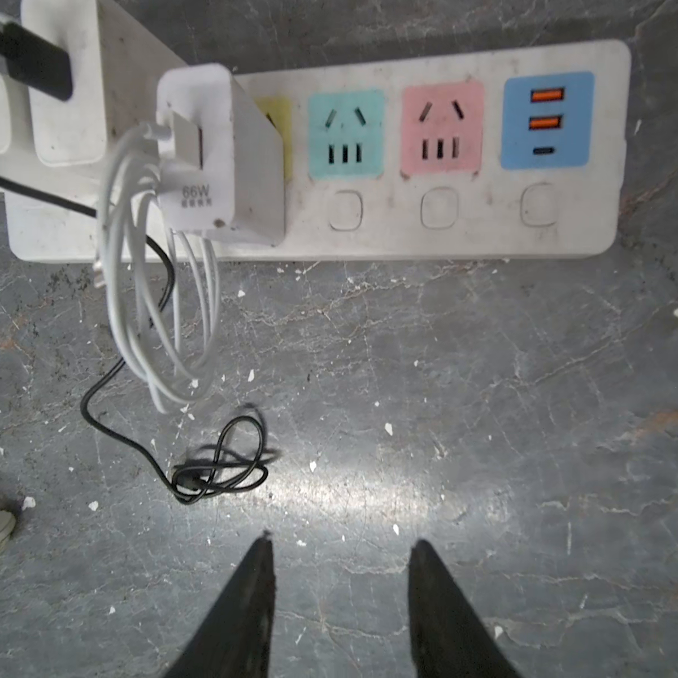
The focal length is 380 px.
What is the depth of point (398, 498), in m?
0.218
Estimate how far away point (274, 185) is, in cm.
16.1
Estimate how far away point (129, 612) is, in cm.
26.0
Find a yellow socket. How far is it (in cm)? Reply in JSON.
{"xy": [282, 122], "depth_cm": 17.3}
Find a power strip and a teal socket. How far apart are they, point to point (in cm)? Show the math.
Power strip: pixel (409, 234), depth: about 17.1 cm
Teal socket: pixel (344, 132), depth: about 17.0 cm
Offset across the image: about 5.1 cm
Depth offset = 17.1 - 17.0 = 0.1 cm
Total distance = sqrt(offset across the image^2 + depth offset^2) = sqrt(5.1^2 + 0.1^2) = 5.1 cm
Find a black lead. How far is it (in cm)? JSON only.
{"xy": [39, 61], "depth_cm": 11.8}
